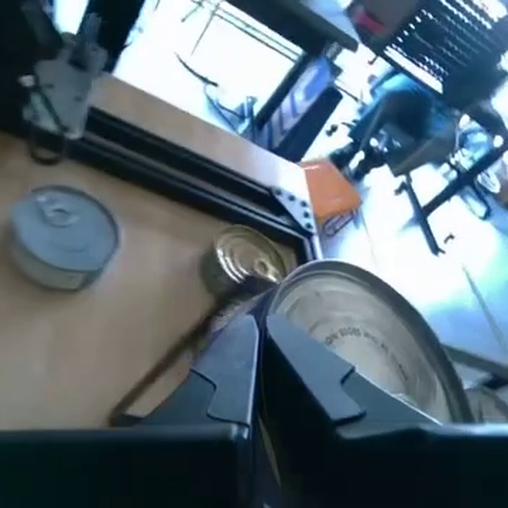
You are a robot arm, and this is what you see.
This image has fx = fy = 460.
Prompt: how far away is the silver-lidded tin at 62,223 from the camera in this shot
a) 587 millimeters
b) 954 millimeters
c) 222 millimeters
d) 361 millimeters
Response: d

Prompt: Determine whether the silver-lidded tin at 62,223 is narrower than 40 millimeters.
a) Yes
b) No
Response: b

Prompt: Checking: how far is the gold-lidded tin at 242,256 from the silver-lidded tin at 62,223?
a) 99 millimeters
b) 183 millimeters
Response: b

